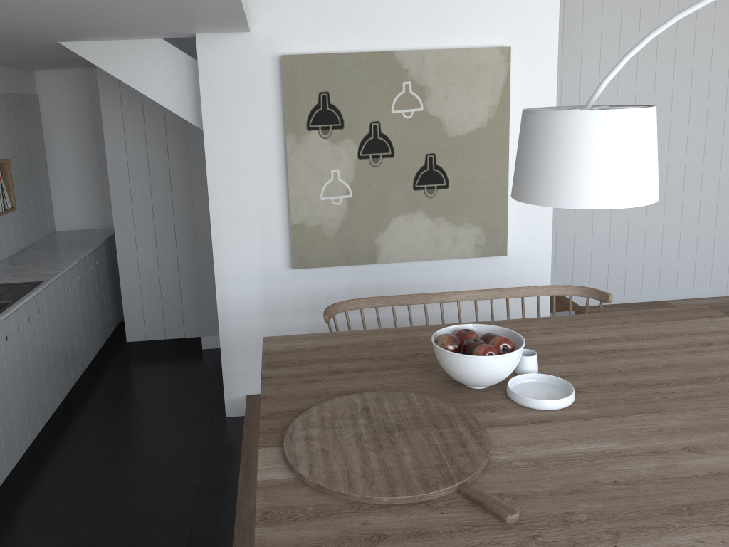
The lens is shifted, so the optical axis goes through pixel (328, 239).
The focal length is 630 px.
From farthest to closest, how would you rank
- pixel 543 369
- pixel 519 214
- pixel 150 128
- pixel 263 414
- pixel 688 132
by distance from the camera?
1. pixel 688 132
2. pixel 150 128
3. pixel 519 214
4. pixel 543 369
5. pixel 263 414

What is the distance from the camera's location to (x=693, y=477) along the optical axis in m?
1.61

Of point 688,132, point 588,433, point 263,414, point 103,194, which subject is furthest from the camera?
point 103,194

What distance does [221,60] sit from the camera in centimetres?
350

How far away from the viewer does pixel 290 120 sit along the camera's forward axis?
3541 millimetres

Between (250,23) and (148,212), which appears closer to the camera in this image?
(250,23)

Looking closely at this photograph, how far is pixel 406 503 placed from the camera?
1551 mm

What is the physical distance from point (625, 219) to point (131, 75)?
3980mm

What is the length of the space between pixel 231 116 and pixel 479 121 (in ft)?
4.68

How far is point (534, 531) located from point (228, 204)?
2.62 m

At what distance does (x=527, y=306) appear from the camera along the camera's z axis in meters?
3.95

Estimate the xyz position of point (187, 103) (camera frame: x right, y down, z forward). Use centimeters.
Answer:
(-83, -80, 369)

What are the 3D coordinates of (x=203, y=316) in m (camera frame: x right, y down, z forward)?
(-1.00, 0.61, 5.03)

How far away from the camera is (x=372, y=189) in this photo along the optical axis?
366cm

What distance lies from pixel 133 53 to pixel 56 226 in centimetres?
260

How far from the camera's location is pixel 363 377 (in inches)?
90.1

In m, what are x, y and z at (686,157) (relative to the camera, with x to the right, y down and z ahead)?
(2.91, -0.67, 5.12)

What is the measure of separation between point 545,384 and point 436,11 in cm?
226

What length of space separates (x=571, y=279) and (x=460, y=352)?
3423 mm

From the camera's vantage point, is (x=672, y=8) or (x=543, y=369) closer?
(x=543, y=369)

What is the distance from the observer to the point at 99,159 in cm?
556

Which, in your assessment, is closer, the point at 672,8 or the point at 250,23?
the point at 250,23

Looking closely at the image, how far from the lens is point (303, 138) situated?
3568mm
